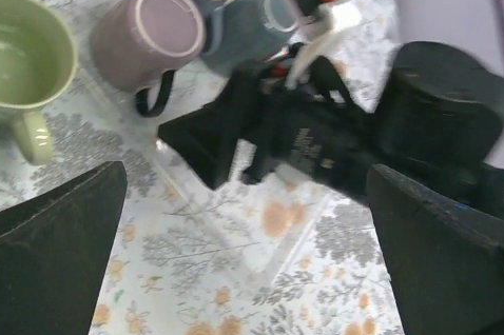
- If the items were numbered upward starting from the bottom of the picture, which of the handle @ (33, 139) or the pale green mug @ (7, 61) gets the larger number?
A) the pale green mug B) the handle
- A) the pale green mug
- Which side should I shove the handle @ (33, 139) from, right or left, so it slides out of the frame across the closer side edge?
A) right B) left
- A) right
- In the camera image, which side of the handle @ (33, 139), right or left, is the one farther from the gripper?
A) right B) left
- B) left
- If you cut the photo in half but wanted to keep the pale green mug @ (7, 61), which half would you throw away, left or right?
A) right B) left
- A) right
- If this photo were cut into a left photo and a right photo, which one, right or left, would the pale green mug @ (7, 61) mostly be missing from?
A) right B) left
- A) right
